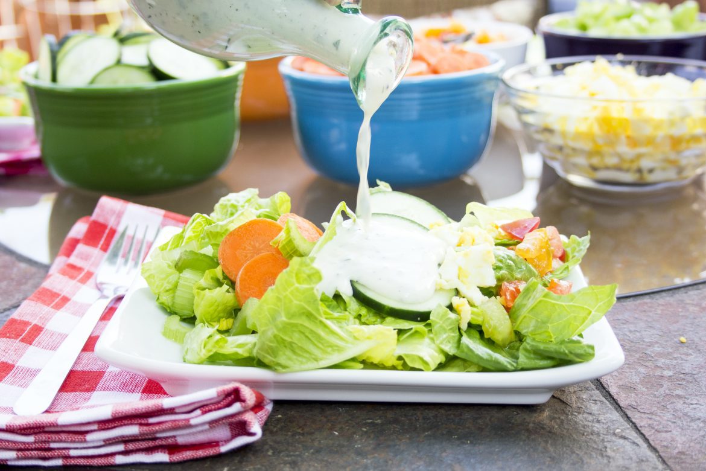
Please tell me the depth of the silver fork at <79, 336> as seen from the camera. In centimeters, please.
55.6 centimeters.
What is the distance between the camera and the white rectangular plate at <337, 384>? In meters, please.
0.504 meters.
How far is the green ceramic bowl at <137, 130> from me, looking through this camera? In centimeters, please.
74.7 centimeters.
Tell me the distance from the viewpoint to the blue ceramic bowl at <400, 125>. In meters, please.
0.751 meters.
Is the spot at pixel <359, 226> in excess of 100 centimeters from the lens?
No.
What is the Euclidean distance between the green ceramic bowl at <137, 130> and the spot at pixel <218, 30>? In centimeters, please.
26.3 centimeters.
